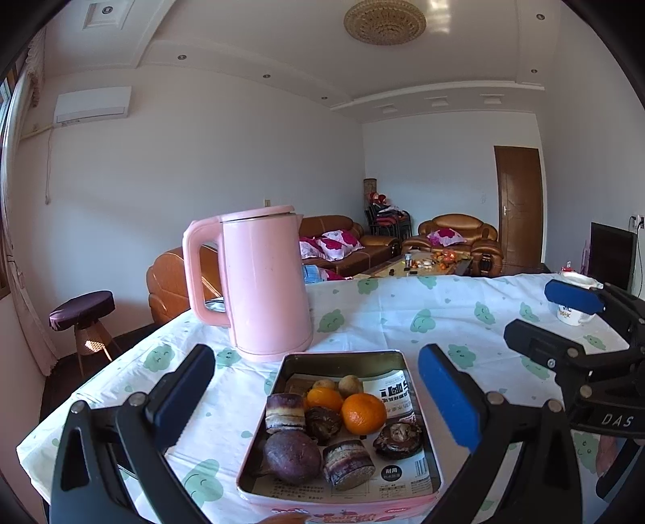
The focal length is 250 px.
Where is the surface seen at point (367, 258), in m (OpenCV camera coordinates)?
(0.609, -0.209, 2.884)

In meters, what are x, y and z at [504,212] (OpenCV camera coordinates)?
(3.195, -1.070, 3.172)

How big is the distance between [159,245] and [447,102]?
15.030 ft

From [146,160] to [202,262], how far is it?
4.886 feet

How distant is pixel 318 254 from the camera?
8.462ft

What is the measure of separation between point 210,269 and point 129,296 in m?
1.297

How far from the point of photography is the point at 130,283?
5.882 feet

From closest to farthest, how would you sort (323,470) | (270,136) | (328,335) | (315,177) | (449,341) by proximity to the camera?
(323,470), (449,341), (328,335), (270,136), (315,177)

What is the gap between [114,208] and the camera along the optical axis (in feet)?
5.203

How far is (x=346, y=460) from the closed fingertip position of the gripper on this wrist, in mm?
114

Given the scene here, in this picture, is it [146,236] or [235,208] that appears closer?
[146,236]

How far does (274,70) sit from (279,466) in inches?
136.49

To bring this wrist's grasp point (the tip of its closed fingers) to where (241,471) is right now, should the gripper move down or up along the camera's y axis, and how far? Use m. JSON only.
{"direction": "down", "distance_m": 0.110}

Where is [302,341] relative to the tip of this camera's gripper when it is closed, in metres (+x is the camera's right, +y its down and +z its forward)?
(-0.020, 0.071, 0.257)

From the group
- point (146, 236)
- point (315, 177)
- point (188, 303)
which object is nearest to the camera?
point (188, 303)

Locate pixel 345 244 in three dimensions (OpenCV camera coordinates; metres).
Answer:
(0.374, -0.392, 3.053)

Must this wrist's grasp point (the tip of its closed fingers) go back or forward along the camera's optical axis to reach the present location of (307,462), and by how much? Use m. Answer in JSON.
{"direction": "forward", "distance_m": 0.020}

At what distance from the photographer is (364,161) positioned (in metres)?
4.535

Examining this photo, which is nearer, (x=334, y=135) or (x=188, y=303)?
(x=188, y=303)

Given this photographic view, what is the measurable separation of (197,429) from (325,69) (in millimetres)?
3607

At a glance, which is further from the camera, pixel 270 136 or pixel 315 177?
pixel 315 177

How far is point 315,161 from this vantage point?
3493 millimetres

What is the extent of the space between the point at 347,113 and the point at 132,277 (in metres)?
4.276

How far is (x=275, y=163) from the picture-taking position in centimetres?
295.1

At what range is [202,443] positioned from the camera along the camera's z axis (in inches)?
7.87

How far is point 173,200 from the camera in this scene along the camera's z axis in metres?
2.043

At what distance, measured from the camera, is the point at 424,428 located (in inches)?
6.73
